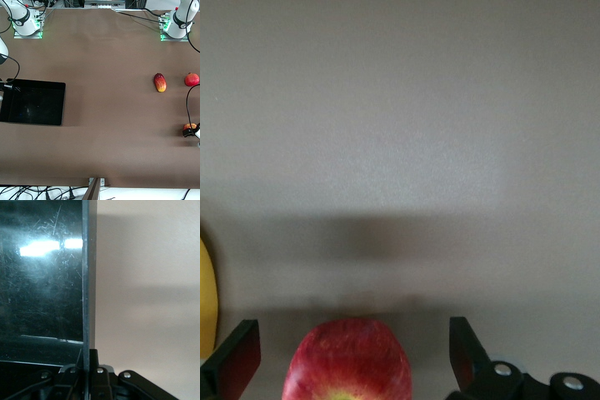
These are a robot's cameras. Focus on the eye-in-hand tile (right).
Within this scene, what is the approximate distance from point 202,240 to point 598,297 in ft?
0.82

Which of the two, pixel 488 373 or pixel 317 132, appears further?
pixel 317 132

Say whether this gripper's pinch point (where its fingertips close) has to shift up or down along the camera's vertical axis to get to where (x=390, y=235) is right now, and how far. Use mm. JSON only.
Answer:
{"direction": "up", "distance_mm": 42}

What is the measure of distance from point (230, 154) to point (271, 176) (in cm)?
3.0

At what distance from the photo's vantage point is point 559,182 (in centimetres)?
21.2

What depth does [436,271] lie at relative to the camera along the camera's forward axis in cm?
20.6

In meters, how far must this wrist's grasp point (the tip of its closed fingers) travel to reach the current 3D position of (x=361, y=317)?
0.04

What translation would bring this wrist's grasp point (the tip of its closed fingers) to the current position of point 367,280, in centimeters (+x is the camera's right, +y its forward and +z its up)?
(0.1, 4.1, 1.3)

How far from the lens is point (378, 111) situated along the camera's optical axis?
0.673 feet

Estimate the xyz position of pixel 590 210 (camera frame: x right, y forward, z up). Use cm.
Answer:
(12.1, 21.3, -0.7)

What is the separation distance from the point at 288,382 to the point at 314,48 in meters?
0.19

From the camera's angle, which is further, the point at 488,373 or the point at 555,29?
the point at 555,29

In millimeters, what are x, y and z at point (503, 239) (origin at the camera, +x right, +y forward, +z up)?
(65, 209, -25)

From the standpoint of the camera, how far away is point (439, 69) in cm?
20.8

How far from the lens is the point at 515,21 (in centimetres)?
21.2

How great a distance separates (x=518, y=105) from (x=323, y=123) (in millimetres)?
125

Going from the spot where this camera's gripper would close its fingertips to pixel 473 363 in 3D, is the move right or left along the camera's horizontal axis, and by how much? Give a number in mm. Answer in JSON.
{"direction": "right", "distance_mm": 48}

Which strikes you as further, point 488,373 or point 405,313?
point 405,313

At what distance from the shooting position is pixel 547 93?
0.697 feet

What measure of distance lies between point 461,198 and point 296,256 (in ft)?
0.36

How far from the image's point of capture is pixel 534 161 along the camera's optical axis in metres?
0.21

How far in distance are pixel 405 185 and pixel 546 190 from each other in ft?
0.29

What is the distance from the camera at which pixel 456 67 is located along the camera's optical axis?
20.9 cm

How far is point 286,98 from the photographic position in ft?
0.66

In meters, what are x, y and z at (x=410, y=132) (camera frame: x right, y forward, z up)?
(0.006, 0.206, 0.042)
